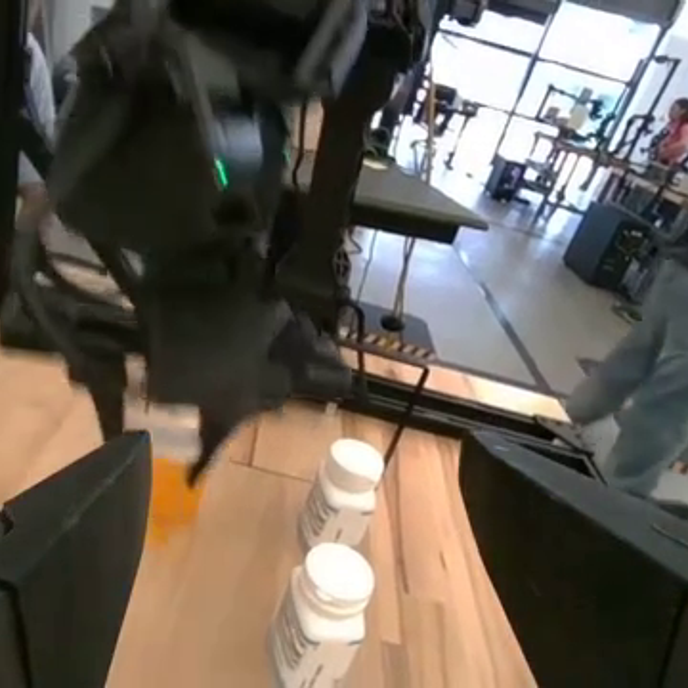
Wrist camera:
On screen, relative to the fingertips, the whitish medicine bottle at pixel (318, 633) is lower.
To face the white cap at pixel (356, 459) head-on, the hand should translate 5.8 centimetres right and 17.1 centimetres down.
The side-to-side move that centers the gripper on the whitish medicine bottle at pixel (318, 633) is 2.1 centimetres right.
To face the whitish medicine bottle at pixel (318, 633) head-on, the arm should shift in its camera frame down.
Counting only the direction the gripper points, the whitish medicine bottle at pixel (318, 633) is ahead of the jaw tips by 16.2 centimetres.
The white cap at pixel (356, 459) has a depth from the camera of 43.6 centimetres.
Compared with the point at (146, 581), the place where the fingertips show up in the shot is higher.
